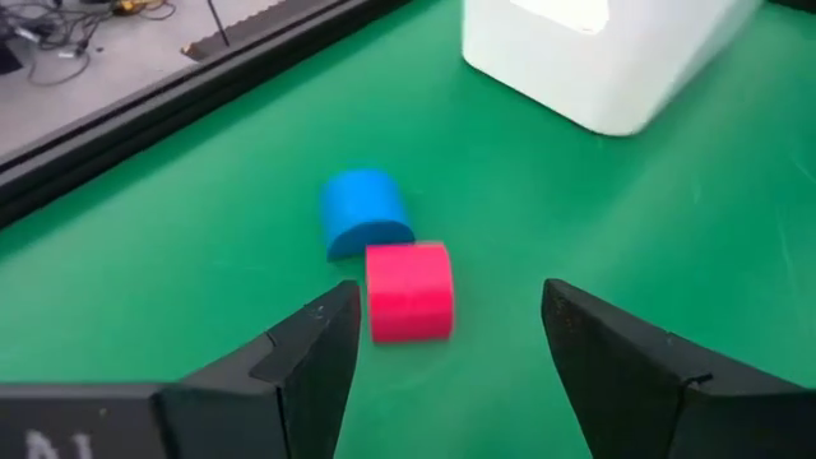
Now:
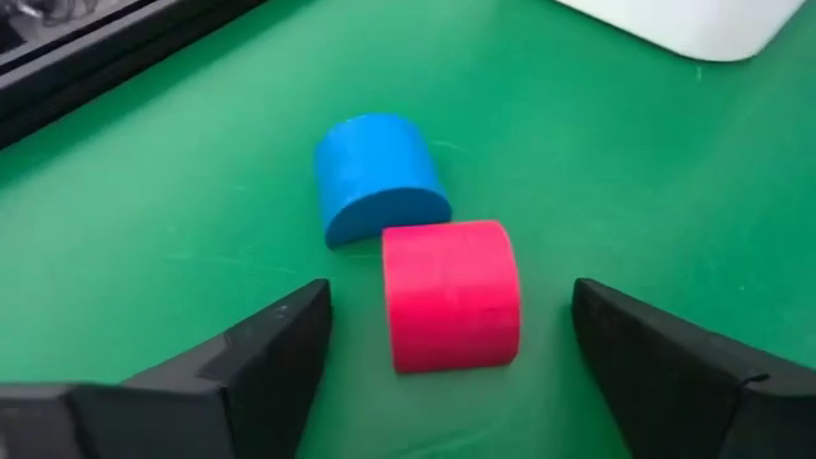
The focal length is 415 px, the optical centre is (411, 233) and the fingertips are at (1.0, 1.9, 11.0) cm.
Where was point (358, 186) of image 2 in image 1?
[350, 219]
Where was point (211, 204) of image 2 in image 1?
[242, 227]
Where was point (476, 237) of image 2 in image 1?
[426, 254]
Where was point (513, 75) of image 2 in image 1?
[466, 140]
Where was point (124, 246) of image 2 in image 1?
[178, 255]
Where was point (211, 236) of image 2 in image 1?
[243, 250]
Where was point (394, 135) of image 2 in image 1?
[375, 185]
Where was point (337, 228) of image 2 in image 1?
[335, 248]
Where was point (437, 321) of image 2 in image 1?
[400, 307]
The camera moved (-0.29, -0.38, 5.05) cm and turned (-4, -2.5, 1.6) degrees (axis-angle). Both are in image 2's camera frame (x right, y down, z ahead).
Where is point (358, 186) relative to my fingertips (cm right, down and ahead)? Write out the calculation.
Same point in image 1: (350, 219)
Lens distortion: small
Corrected for the turn = (350, 219) rotated by (4, 2.5, -1.6) degrees = (367, 191)
Shift in x = 367 - 358 = 9 px, too small to triangulate
Depth ≈ 10.4 cm
Right of the camera = (x - centre x) · depth / focal length = (358 - 411) · 10.4 / 415 = -1.3 cm
Down from the camera = (y - centre y) · depth / focal length = (186 - 233) · 10.4 / 415 = -1.2 cm
From the fingertips = (right, down, depth) - fingertips = (-1.3, -1.2, 10.4) - (1.0, 1.9, 11.0) = (-2.3, -3.1, -0.6) cm
Between the fingers? no
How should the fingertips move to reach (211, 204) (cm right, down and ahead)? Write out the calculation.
Same point in image 1: (242, 227)
Lens distortion: small
Corrected for the turn = (242, 227) rotated by (4, 2.5, -1.6) degrees = (262, 203)
Shift in x = 262 - 211 = 51 px
Pixels from centre = 262 - 411 = -149 px
Depth = (focal length · move right - pixels from centre · move ahead) / shift = (415 · (-0.29) - (-149) · 5.05) / 51 = (-120.35 - (-752.45)) / 51 = 632.1 / 51 = 12.4 cm
Right of the camera = (x - centre x) · depth / focal length = (211 - 411) · 12.4 / 415 = -6.0 cm
Down from the camera = (y - centre y) · depth / focal length = (204 - 233) · 12.4 / 415 = -0.9 cm
From the fingertips = (right, down, depth) - fingertips = (-6.0, -0.9, 12.4) - (1.0, 1.9, 11.0) = (-7.0, -2.8, 1.4) cm
Between the fingers? no
